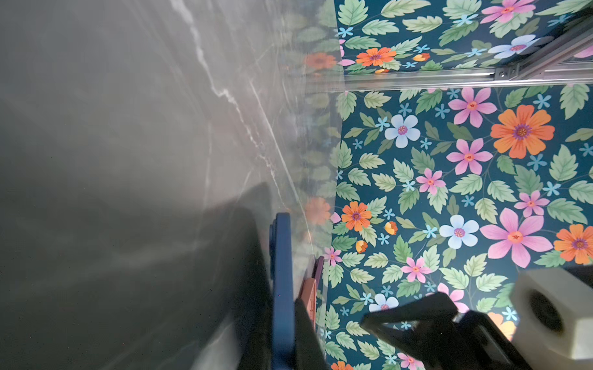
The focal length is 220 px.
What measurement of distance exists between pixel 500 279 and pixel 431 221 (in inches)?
8.24

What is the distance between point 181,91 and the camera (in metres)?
0.06

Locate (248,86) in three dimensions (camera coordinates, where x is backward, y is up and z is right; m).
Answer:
(-0.097, 0.041, -0.022)

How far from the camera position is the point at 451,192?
0.62m

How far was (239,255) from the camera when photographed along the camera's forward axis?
0.10m

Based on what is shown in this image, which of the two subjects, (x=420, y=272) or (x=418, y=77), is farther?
(x=420, y=272)

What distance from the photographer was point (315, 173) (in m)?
0.28

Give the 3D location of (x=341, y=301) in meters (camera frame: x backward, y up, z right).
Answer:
(-0.720, -0.358, 0.143)

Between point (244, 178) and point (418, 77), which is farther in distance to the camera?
point (418, 77)

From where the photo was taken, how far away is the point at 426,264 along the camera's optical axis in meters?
0.65

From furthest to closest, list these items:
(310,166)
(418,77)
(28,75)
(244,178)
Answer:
(418,77), (310,166), (244,178), (28,75)

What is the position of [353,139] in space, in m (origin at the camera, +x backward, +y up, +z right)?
(-0.674, 0.127, 0.171)

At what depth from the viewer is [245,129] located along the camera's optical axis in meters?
0.10

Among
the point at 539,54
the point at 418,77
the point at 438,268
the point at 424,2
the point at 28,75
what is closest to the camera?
the point at 28,75

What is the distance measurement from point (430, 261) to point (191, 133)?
0.74 m

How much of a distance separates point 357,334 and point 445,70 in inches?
29.84

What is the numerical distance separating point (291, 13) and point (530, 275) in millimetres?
212

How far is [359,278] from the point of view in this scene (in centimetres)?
70.0

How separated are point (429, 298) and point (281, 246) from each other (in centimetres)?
18.2

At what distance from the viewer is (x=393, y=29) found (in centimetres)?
42.2

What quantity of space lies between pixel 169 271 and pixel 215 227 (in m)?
0.02

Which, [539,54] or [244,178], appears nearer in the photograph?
[244,178]

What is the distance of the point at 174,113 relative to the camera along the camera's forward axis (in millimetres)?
59
